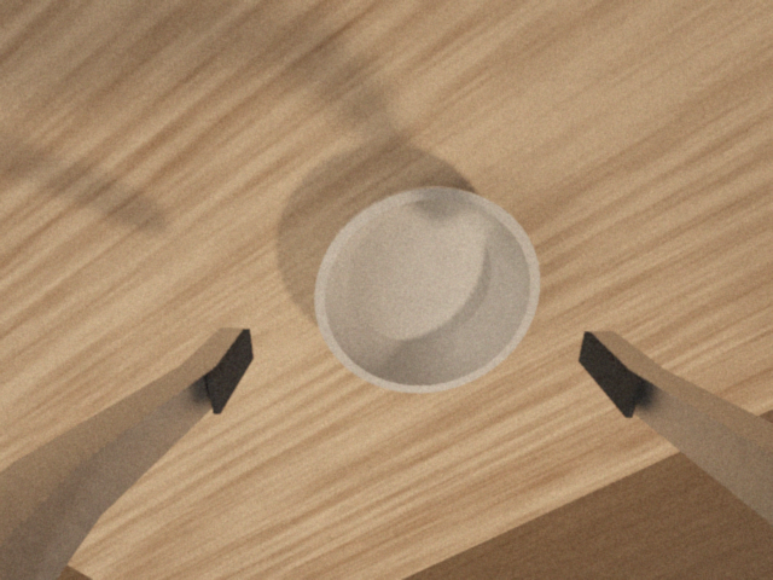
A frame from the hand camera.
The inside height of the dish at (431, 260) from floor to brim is 2.3 centimetres.
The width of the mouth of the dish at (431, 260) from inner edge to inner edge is 8.6 centimetres.
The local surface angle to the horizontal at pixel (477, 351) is 74°.
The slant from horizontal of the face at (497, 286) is 53°.
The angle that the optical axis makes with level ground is 65°.
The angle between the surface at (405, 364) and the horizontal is 67°.
